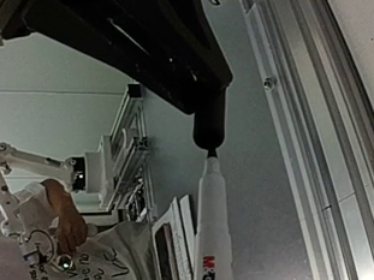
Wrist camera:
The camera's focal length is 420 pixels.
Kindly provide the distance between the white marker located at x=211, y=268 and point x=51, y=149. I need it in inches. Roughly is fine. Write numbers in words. Ninety-two inches
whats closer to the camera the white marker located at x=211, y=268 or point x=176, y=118 The white marker located at x=211, y=268
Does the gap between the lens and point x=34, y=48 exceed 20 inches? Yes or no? Yes
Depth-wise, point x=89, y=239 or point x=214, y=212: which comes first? Point x=214, y=212
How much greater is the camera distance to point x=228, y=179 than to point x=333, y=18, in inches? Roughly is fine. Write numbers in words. Six inches
